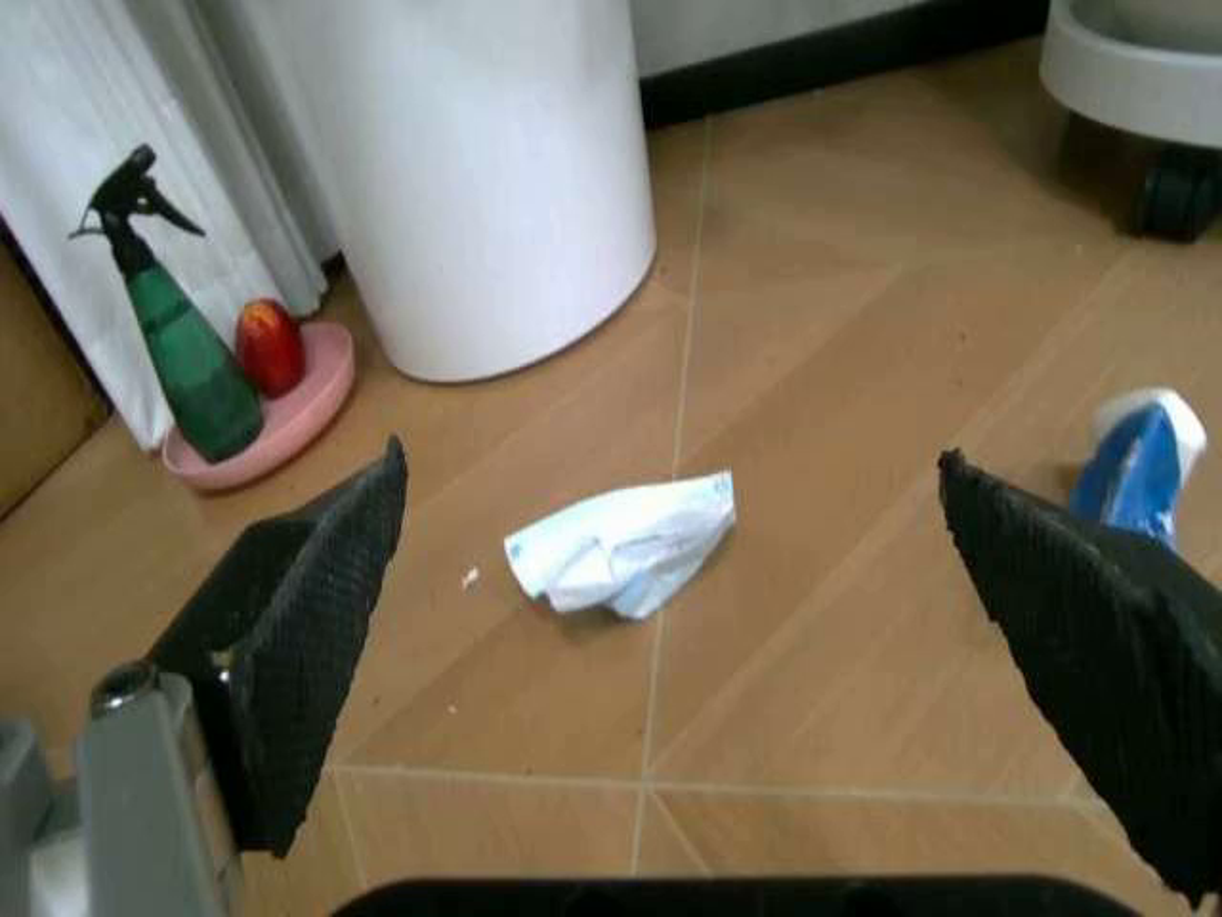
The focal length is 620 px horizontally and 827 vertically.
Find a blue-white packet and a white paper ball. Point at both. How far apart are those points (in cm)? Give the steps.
Blue-white packet: at (1142, 469), depth ≈ 32.3 cm
White paper ball: at (621, 545), depth ≈ 42.4 cm
Gap in the image plane ≈ 27.5 cm
Depth gap = 42.4 - 32.3 = 10.1 cm
Straight-line distance = √(gap in the image plane² + depth gap²) = √(27.5² + 10.1²) = 29.3 cm
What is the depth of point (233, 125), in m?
0.74
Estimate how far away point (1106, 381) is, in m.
0.44
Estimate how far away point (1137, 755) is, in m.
0.08
